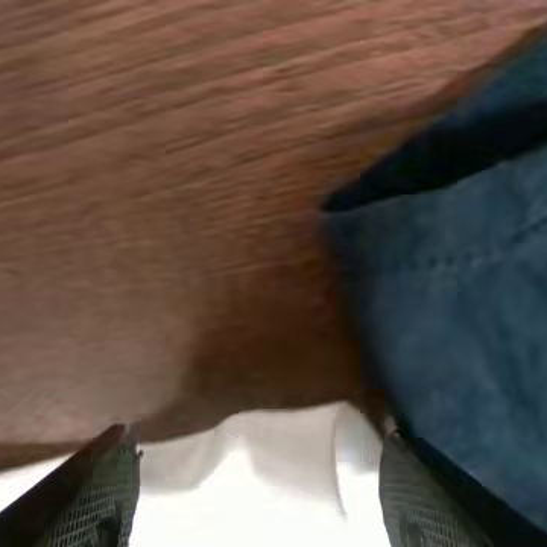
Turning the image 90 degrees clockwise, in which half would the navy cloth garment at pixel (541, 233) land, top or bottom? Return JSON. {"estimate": "bottom"}
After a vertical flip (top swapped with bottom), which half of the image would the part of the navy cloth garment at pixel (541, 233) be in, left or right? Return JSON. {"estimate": "right"}
